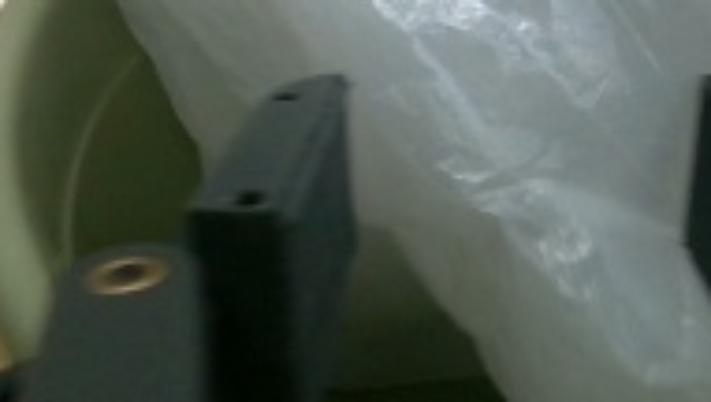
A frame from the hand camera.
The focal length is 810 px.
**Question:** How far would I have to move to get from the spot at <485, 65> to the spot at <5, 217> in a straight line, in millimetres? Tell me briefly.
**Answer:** Around 78 mm, point to point.

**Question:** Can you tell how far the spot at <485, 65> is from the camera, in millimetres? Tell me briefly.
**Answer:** 141 mm.

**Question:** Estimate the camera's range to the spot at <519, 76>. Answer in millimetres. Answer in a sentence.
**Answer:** The camera is 141 mm from the spot at <519, 76>.

